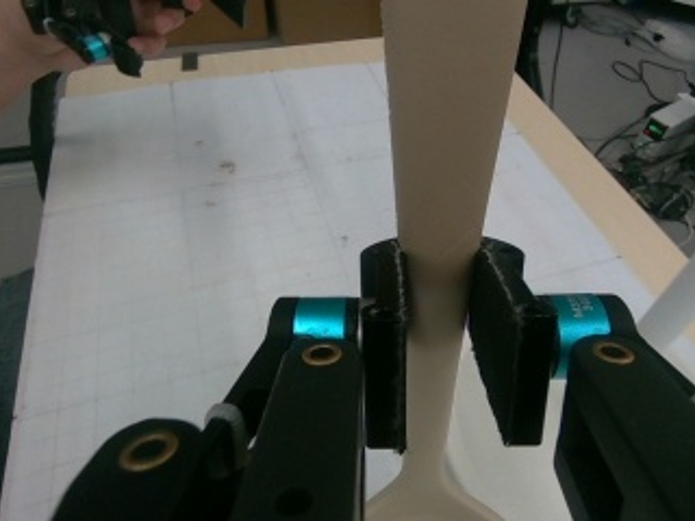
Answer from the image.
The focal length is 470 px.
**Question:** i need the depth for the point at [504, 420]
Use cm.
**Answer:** Its depth is about 8.1 cm.

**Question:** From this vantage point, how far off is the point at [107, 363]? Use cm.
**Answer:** It's 36.1 cm away.

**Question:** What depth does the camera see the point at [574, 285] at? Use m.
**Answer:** I'd estimate 0.406 m.

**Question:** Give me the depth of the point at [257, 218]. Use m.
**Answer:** Maybe 0.458 m.

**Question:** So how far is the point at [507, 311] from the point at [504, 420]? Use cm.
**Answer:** 2.0 cm or so.

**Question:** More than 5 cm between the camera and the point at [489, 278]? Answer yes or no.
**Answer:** yes

